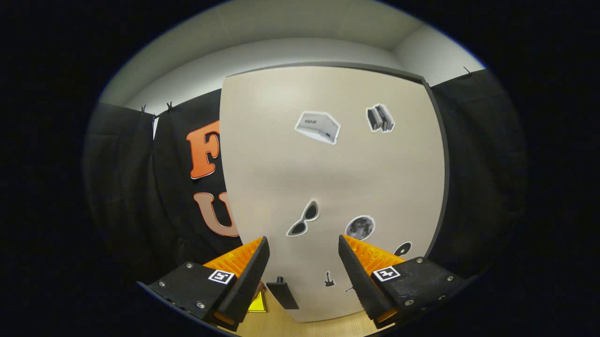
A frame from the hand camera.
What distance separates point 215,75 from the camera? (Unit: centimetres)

64.2 cm

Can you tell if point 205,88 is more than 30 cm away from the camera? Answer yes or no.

yes

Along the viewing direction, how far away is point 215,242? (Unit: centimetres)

59.9 cm

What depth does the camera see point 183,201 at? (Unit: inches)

21.6 in

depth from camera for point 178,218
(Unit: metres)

0.549 m

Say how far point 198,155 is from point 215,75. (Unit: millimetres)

646 mm

